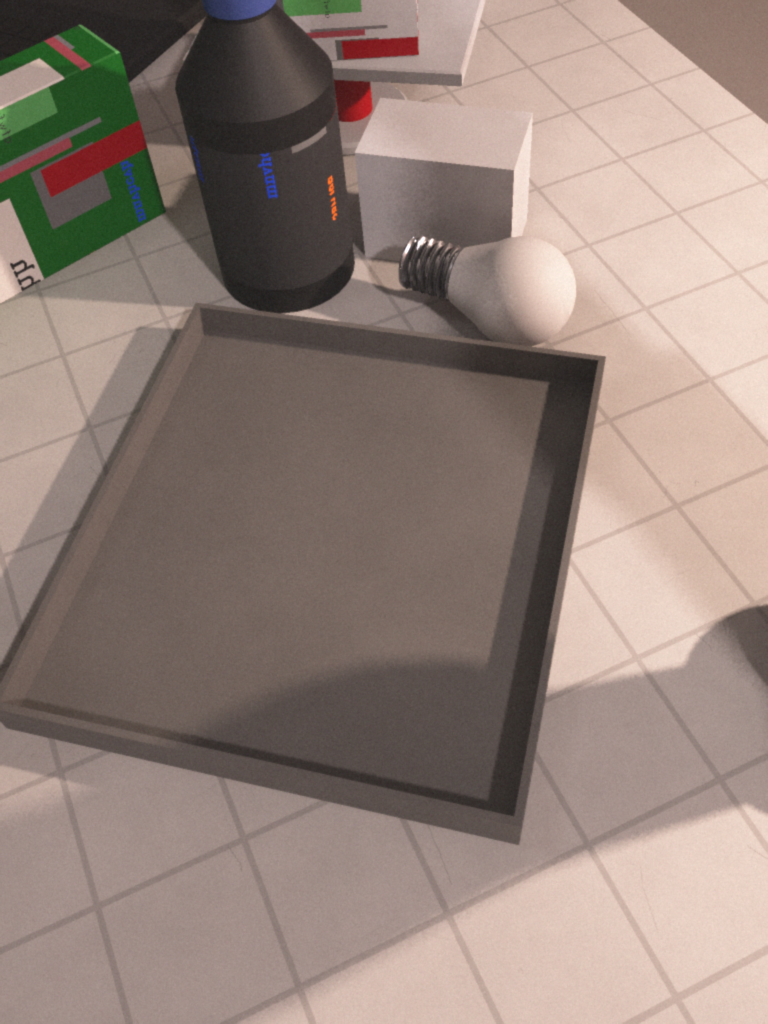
(1) Planning a pinch grasp on the bulb at column 496, row 284: how wide is it?
Solution: roughly 4.1 cm
(2) How long is the bulb at column 496, row 284 please?
Solution: roughly 7.9 cm
(3) How far is the block at column 442, row 175 from the bulb at column 496, row 284?
Solution: roughly 6.6 cm
